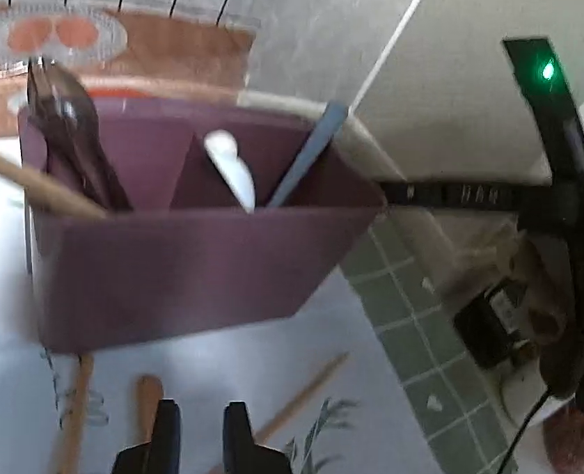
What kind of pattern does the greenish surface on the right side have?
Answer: A grid of squares with pale lines
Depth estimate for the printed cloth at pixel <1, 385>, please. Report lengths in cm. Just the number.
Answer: 17
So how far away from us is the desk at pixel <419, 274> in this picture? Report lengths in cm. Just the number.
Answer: 38
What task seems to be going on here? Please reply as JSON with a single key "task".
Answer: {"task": "sorting utensils into a container"}
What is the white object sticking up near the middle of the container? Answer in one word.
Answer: Spoon
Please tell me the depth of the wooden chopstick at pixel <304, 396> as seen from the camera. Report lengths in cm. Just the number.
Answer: 26
